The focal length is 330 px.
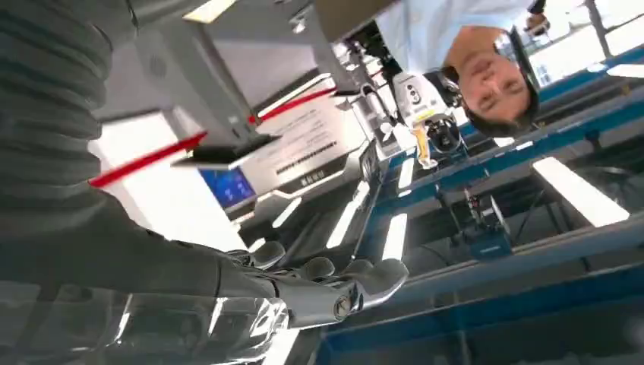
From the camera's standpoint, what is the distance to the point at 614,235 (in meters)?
1.850
